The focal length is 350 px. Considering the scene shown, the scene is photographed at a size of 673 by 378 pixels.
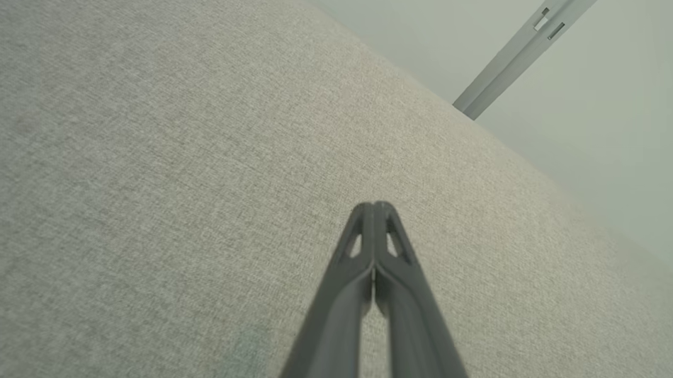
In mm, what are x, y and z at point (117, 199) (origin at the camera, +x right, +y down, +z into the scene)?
(-94, 5, 154)

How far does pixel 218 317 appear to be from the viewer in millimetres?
145

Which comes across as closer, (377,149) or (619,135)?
(377,149)

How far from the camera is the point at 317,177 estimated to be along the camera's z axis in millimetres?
214

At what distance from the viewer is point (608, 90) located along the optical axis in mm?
639

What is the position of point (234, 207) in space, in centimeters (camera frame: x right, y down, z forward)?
(-5.0, 0.9, 17.6)

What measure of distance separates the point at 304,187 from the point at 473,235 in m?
0.14

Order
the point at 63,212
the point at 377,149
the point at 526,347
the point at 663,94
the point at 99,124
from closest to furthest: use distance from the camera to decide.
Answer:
the point at 63,212
the point at 99,124
the point at 526,347
the point at 377,149
the point at 663,94

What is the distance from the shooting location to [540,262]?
0.27 meters

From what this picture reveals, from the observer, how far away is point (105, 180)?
0.514 feet

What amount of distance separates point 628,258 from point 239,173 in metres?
0.48

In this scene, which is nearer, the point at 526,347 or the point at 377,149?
the point at 526,347

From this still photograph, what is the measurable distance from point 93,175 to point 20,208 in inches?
1.10

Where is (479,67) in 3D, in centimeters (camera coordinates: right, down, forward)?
(29.0, -24.7, 67.4)

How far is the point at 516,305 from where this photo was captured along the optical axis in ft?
0.74

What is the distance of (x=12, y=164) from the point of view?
143mm

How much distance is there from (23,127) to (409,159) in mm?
229

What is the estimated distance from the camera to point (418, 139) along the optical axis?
303 mm

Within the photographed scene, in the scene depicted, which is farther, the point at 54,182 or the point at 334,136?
the point at 334,136

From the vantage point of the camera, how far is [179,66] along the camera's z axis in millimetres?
218

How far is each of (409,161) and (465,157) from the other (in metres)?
0.09

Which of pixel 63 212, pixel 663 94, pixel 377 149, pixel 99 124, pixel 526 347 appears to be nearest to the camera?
pixel 63 212

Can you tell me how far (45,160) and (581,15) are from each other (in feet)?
2.51
